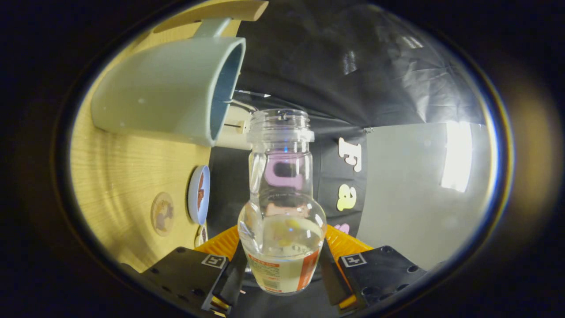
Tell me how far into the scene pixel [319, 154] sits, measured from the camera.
Approx. 1.06 meters.
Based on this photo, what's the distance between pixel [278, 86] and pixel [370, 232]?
Approx. 1.81 meters.
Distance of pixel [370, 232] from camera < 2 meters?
Yep.
